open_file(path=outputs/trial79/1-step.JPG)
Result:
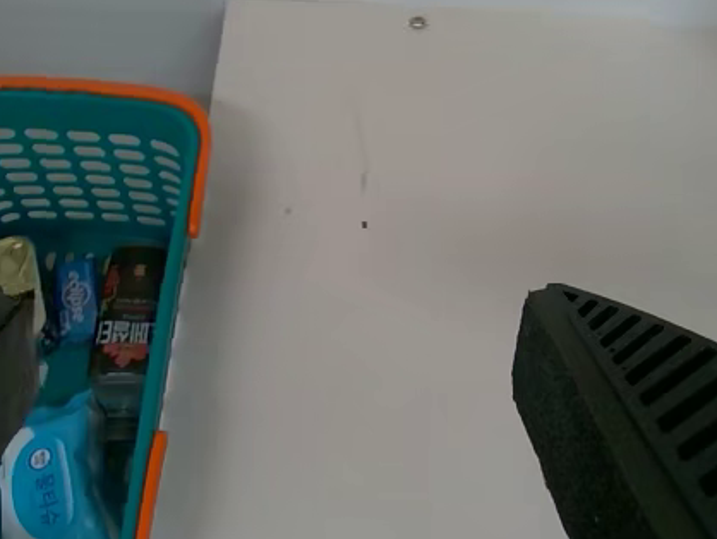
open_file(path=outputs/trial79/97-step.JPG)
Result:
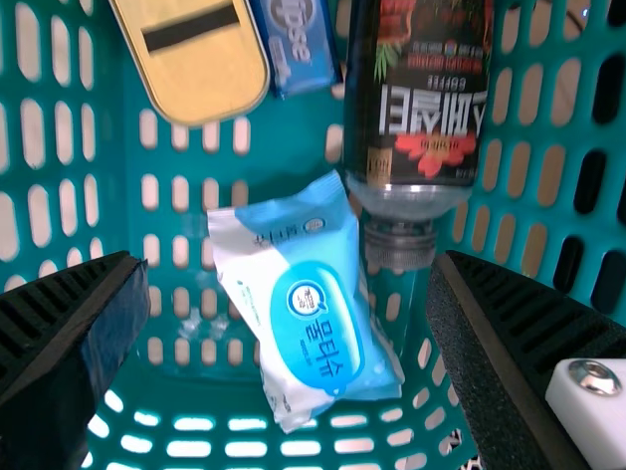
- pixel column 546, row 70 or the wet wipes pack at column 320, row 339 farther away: the wet wipes pack at column 320, row 339
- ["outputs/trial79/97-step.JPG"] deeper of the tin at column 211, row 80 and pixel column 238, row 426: pixel column 238, row 426
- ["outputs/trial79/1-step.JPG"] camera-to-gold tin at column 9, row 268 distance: 56.2 cm
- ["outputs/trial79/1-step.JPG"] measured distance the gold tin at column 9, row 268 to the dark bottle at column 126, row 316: 12.6 cm
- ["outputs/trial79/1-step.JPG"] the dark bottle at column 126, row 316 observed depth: 52.9 cm
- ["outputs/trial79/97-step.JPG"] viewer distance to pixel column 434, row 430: 23.8 cm
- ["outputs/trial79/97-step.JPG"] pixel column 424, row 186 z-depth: 18.2 cm
